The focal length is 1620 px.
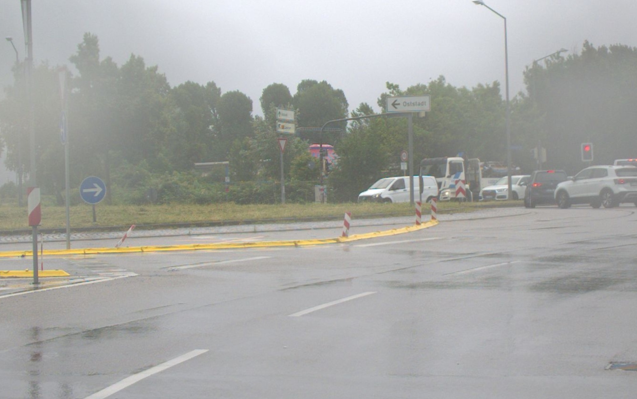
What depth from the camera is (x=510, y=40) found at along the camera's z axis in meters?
45.2

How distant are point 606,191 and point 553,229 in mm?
26647

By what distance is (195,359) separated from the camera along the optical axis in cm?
1285

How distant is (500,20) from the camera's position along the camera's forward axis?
4553 cm

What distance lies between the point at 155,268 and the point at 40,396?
3.14m

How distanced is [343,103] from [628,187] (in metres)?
16.5

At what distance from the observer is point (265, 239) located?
31233mm

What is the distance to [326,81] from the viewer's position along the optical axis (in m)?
46.0

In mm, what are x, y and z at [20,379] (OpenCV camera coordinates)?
(-3824, 2288, 20742)

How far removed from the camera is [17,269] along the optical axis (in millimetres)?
21891

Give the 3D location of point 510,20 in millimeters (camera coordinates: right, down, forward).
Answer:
(5352, -4957, 45175)

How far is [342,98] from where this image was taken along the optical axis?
45.8 meters

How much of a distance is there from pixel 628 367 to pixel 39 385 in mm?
10240

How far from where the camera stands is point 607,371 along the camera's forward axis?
40.5 ft

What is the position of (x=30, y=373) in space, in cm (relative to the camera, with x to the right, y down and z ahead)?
(-371, 223, 2082)

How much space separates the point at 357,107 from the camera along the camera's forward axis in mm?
45648
